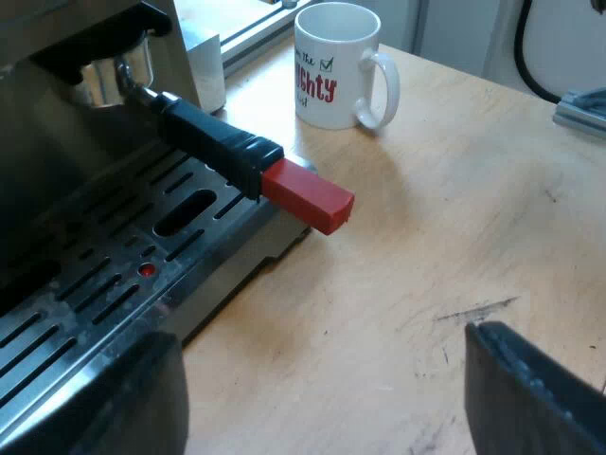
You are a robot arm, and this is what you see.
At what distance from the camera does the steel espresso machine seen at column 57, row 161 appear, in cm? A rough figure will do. 40 centimeters
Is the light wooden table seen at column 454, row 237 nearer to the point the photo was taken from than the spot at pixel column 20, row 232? No
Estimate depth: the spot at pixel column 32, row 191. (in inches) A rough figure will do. 15 inches
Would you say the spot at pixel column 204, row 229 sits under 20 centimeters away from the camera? No
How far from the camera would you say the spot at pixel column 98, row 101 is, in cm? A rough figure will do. 33 centimeters
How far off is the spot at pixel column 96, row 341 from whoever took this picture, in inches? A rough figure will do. 13 inches
